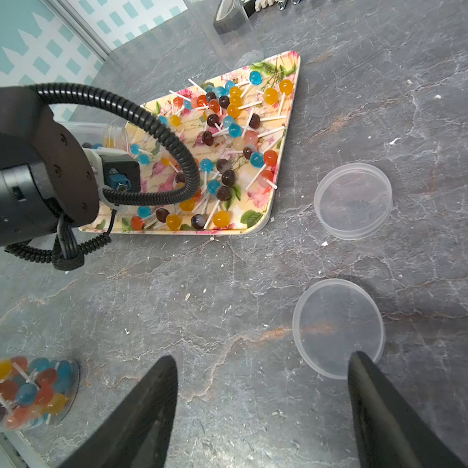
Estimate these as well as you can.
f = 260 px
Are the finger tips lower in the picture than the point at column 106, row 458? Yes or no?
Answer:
no
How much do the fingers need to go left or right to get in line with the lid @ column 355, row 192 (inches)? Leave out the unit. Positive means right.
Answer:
3
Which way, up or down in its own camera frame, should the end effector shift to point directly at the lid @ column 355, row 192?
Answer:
up
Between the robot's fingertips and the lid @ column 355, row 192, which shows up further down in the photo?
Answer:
the robot's fingertips
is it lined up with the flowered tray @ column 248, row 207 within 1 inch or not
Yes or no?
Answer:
yes
